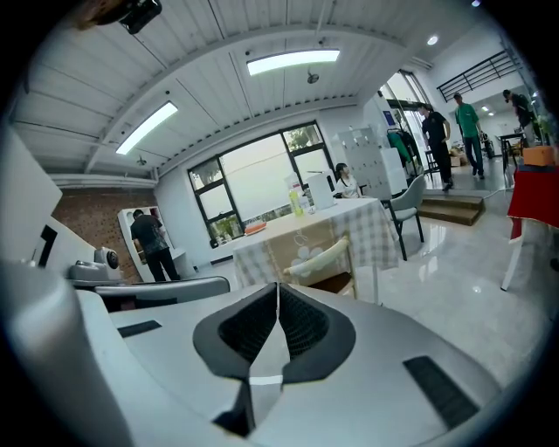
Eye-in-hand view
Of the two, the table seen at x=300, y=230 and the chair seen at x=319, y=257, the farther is the table.
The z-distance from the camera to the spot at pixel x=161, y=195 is 2.754 m.
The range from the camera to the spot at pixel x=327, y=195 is 0.858 m.
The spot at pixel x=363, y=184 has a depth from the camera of 2.270 m.
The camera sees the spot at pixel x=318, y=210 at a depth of 0.842 m.
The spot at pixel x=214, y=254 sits 2.965 m from the camera.
